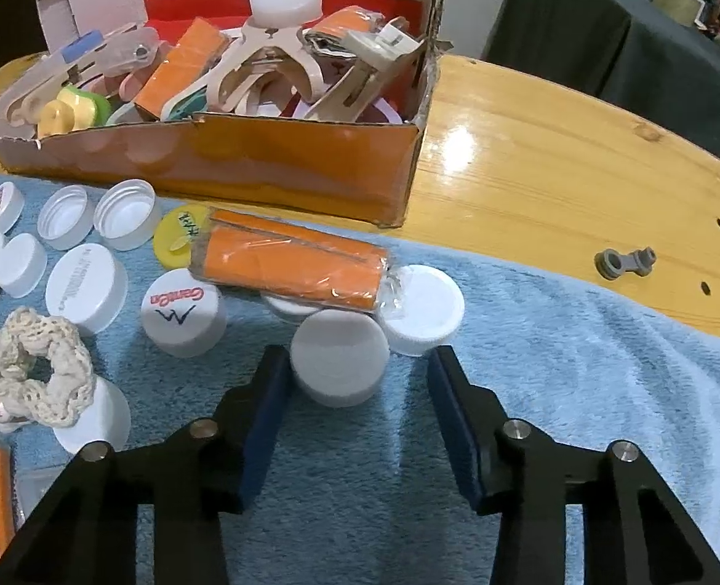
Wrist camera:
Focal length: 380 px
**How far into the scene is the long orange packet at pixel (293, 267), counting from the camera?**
11.6 centimeters.

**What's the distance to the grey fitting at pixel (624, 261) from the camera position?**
15.3 centimeters.

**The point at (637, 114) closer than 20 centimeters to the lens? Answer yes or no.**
No.

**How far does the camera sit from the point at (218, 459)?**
7.2 centimeters.

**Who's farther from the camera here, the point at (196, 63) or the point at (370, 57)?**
The point at (196, 63).

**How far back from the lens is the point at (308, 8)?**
15.4 centimeters.

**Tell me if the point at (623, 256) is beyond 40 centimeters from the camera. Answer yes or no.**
No.

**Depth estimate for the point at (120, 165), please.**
13.7 centimeters.

